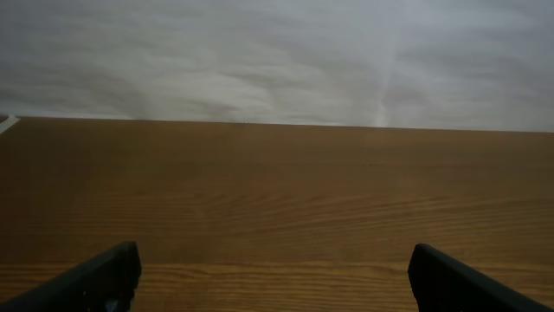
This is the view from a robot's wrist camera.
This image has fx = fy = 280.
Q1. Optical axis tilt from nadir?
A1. 61 deg

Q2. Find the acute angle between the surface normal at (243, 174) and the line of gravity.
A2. 0 deg

